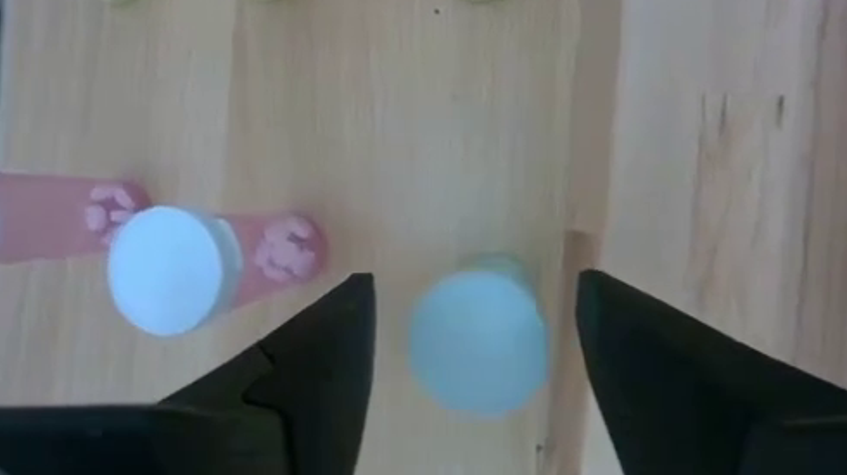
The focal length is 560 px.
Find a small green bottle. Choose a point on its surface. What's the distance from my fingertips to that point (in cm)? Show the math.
Where the fingertips would meet: pixel (475, 298), depth ≈ 11.0 cm
Small green bottle: pixel (477, 339), depth ≈ 9.3 cm
Forward = object depth − fingertip depth = 9.3 − 11.0 = -1.7 cm
Right of the fingertips ≈ -0.1 cm
Down from the fingertips ≈ 0.4 cm
Total distance = √(forward² + right² + down²) = √((-1.7)² + (-0.1)² + 0.4²) = 1.7 cm
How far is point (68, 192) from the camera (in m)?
0.16
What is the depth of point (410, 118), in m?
0.17
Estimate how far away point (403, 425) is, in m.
0.17
